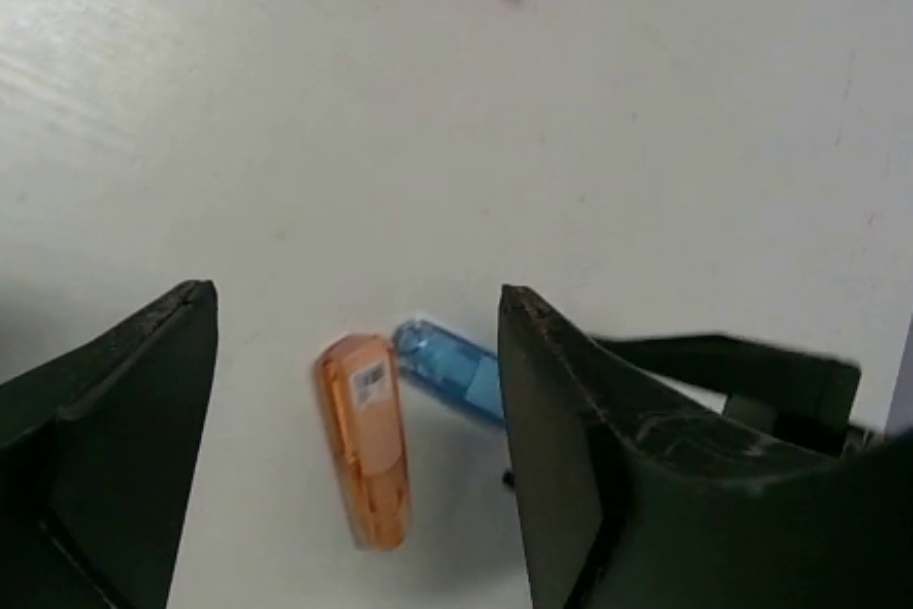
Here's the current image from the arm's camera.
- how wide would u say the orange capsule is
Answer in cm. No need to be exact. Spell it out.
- Three centimetres.
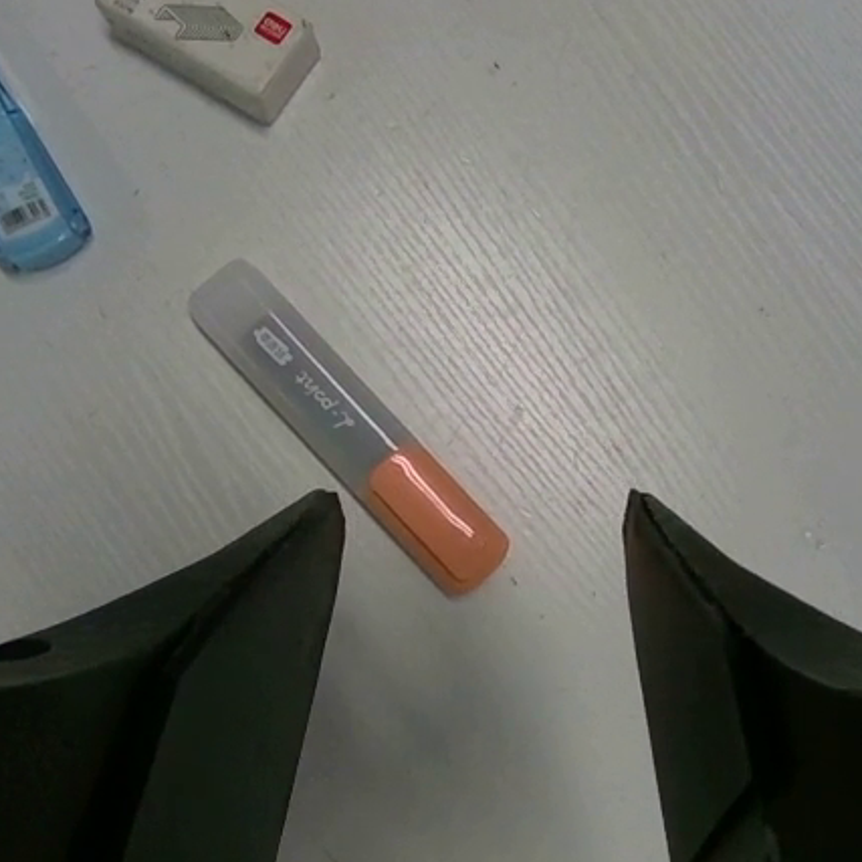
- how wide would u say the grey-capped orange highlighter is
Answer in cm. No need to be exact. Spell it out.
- Two centimetres.
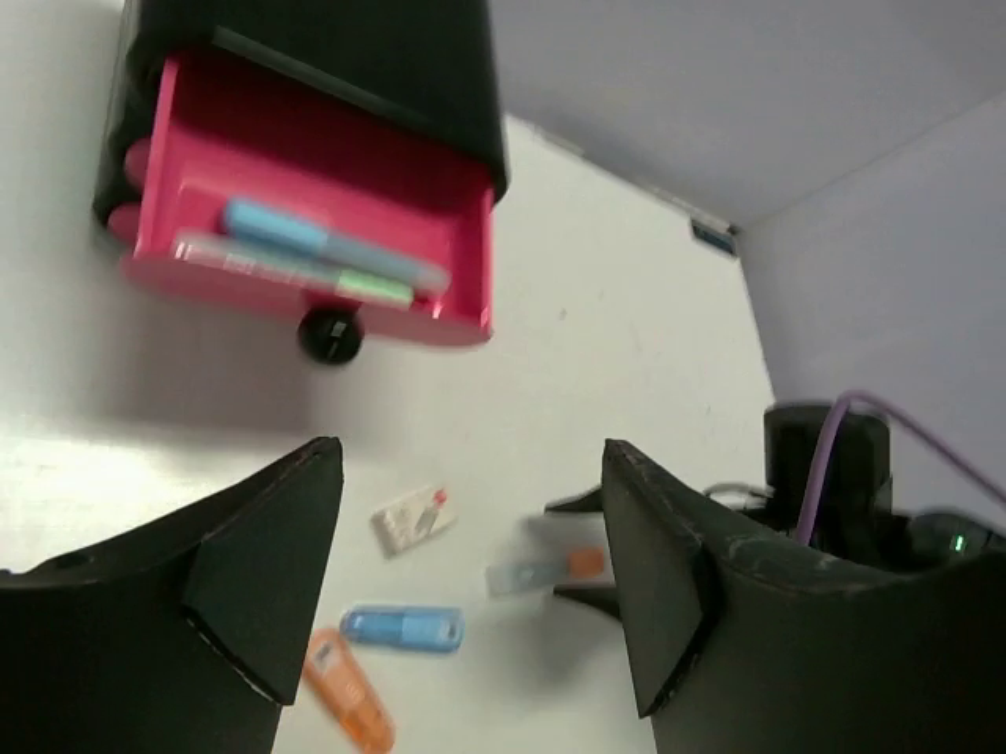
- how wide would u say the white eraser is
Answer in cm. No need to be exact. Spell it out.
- Three centimetres.
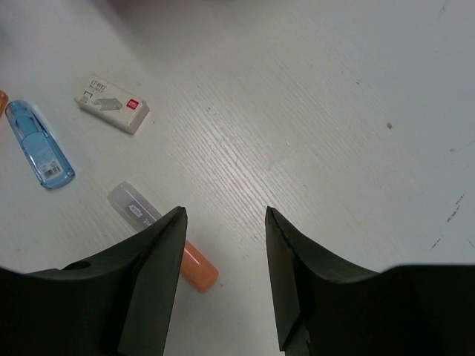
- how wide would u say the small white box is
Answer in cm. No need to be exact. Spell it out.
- Three centimetres.
